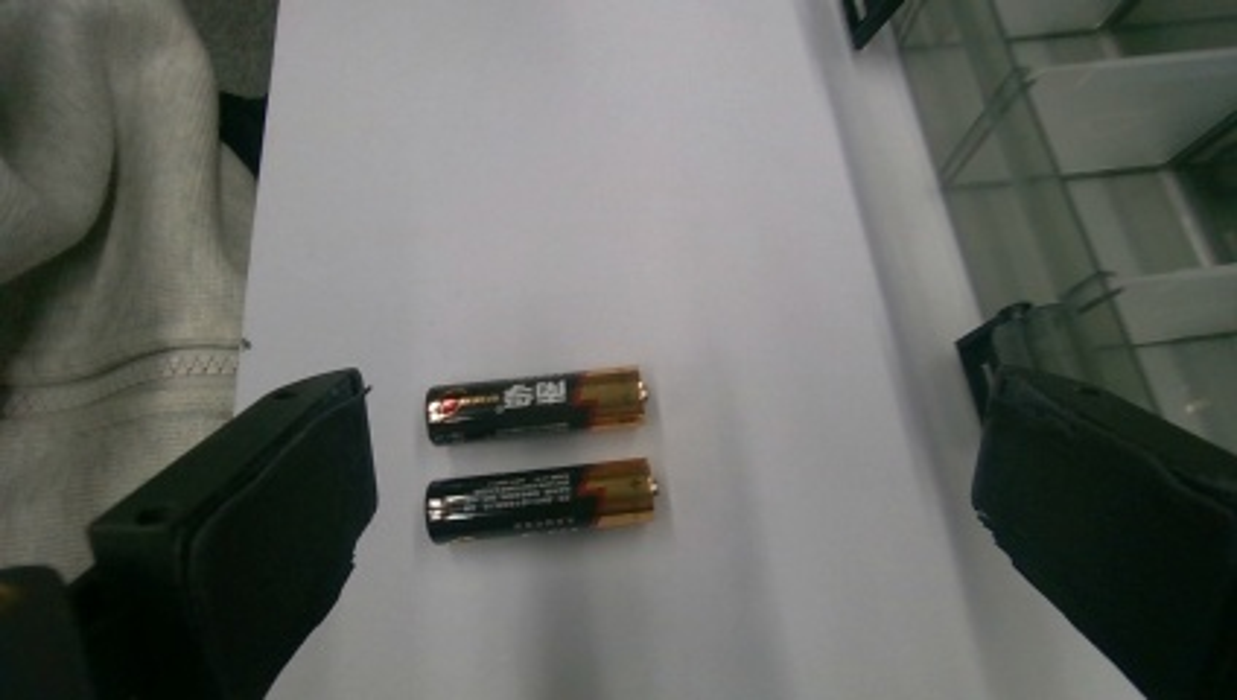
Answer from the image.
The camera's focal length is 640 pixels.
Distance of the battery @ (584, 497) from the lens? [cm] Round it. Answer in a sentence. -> The camera sees the battery @ (584, 497) at a depth of 13cm.
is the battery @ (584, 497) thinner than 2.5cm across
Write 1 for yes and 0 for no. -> 1
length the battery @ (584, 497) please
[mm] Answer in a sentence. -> The real-world length of the battery @ (584, 497) comes to approximately 48mm.
